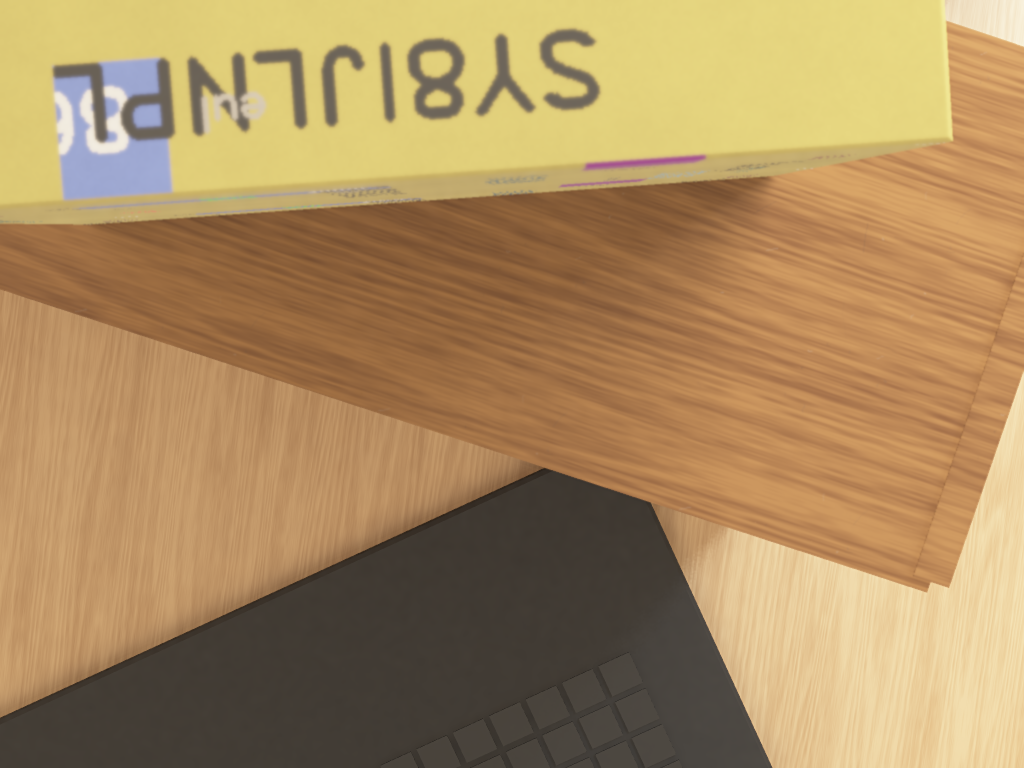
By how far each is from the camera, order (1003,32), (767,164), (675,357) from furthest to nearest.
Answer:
(1003,32) → (675,357) → (767,164)

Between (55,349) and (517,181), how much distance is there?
628 mm

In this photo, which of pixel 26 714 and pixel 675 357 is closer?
pixel 675 357

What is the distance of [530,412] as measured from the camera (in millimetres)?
699

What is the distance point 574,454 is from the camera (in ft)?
2.297

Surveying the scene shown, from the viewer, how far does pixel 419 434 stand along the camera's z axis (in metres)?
1.097

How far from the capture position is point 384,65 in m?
0.419

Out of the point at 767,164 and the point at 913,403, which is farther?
the point at 913,403

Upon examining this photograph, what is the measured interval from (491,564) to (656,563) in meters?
0.078

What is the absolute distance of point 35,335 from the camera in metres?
1.093

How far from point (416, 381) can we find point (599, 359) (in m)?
0.056

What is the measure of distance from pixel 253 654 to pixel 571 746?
157 millimetres

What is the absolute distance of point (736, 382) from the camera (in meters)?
0.699

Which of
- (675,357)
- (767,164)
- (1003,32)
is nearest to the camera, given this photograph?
(767,164)

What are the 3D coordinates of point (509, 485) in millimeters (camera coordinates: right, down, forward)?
(-1, 48, 1090)

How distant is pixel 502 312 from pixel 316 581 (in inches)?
16.48

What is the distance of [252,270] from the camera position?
0.696 meters

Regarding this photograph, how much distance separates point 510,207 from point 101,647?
487mm

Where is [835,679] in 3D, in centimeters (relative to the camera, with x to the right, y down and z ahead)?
(15.5, 14.2, 110.6)

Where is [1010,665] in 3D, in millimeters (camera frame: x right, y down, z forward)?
(239, 135, 1106)

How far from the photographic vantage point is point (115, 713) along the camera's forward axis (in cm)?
109.4

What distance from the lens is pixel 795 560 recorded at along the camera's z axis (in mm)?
1102

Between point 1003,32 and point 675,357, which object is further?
point 1003,32
